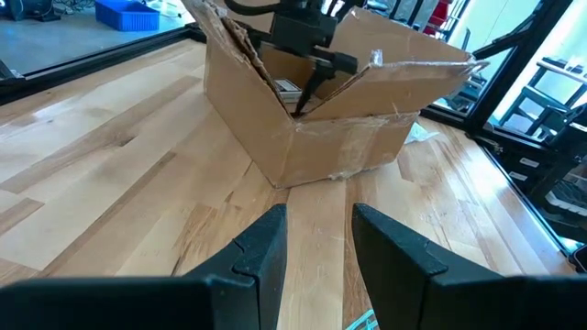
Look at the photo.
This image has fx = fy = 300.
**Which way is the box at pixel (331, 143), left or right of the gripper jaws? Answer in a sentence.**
Relative to my fingers, the box at pixel (331, 143) is on my right.

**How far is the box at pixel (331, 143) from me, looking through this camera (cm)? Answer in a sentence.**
In this image, the depth of the box at pixel (331, 143) is roughly 33.2 centimetres.

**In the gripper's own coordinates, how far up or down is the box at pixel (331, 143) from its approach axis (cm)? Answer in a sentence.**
The gripper's vertical error to the box at pixel (331, 143), expressed in its own frame, is 3.2 centimetres down.

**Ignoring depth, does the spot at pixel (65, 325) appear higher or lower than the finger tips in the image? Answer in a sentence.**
The spot at pixel (65, 325) is lower in the image.

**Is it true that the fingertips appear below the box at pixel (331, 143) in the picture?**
Yes.

